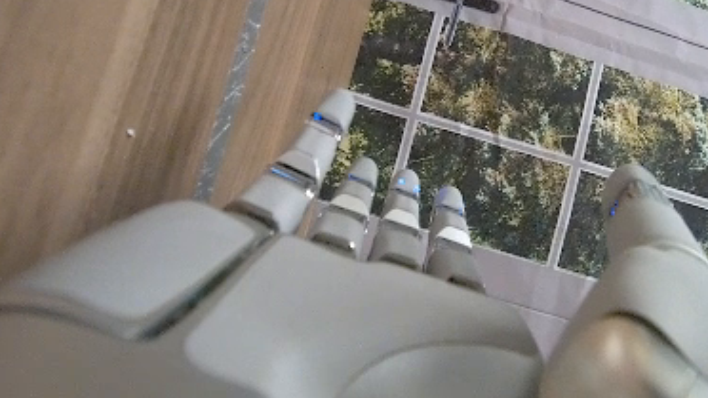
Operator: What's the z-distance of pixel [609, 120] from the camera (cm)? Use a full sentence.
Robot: Pixel [609, 120] is at a depth of 42.9cm.
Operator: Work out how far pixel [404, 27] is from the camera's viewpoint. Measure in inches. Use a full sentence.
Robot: Seen from the camera, pixel [404, 27] lies at a depth of 18.7in.
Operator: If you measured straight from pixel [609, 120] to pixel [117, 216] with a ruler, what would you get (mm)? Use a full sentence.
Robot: The distance from pixel [609, 120] to pixel [117, 216] is 458mm.
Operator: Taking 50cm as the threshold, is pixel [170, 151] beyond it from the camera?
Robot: No.
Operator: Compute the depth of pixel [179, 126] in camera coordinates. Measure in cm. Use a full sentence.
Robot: The camera is separated from pixel [179, 126] by 20.4cm.
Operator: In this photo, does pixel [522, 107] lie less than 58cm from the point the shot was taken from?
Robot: Yes.
